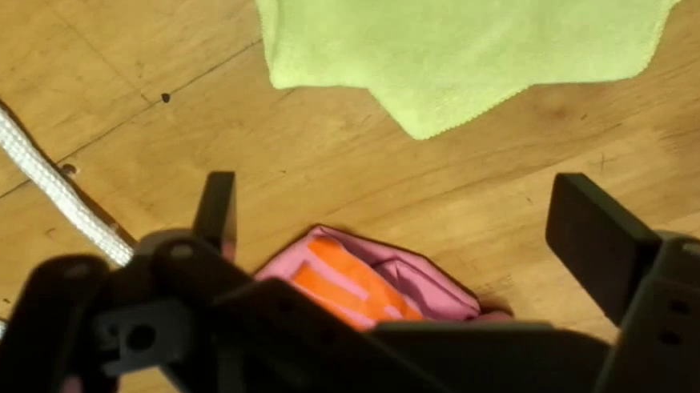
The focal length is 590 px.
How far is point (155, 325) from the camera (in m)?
0.113
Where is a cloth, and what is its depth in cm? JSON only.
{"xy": [376, 282], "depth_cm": 36.8}
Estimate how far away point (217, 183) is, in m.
0.149
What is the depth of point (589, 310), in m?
0.405
